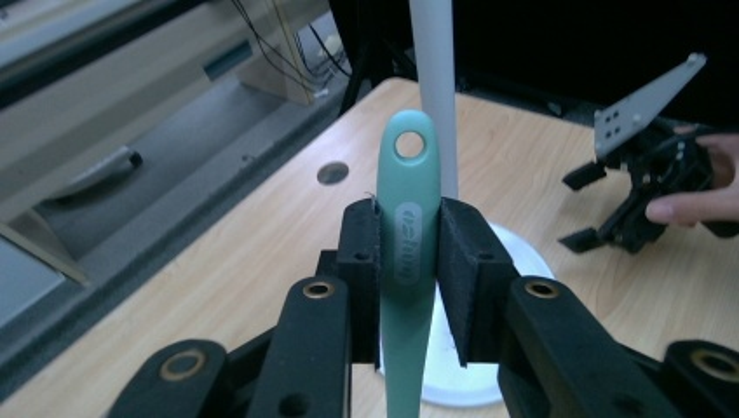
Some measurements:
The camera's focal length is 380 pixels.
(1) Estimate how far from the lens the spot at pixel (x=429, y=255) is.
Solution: 10.5 centimetres
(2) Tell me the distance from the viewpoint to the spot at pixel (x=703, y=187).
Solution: 29.1 centimetres
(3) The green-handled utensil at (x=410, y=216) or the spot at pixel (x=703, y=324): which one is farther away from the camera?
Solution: The spot at pixel (x=703, y=324)
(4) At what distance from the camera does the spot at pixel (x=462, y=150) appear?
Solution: 53.6 centimetres
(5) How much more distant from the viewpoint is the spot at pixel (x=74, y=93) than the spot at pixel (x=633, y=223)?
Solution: 80.3 centimetres
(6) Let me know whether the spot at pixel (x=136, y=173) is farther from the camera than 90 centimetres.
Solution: Yes
